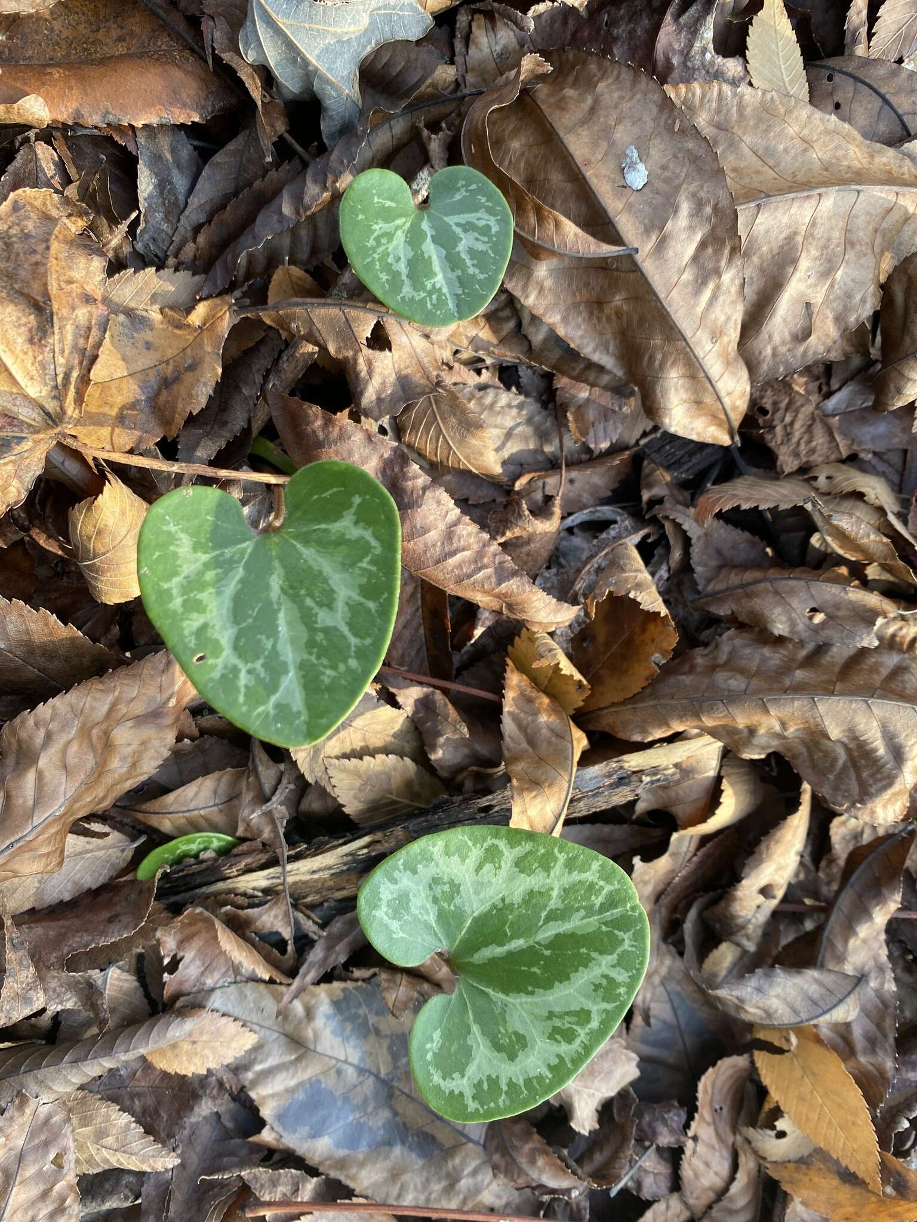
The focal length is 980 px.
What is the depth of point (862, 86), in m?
0.24
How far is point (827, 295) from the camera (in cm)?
23.7
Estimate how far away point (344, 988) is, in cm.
24.6
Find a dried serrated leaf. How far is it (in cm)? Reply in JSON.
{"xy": [538, 754], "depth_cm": 23.0}
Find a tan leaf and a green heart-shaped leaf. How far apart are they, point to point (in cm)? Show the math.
Tan leaf: at (651, 224), depth: about 22.2 cm
Green heart-shaped leaf: at (508, 959), depth: about 20.8 cm
Gap in the image plane: about 16.5 cm
Depth gap = 22.2 - 20.8 = 1.4 cm
Total distance = sqrt(gap in the image plane^2 + depth gap^2) = sqrt(16.5^2 + 1.4^2) = 16.6 cm
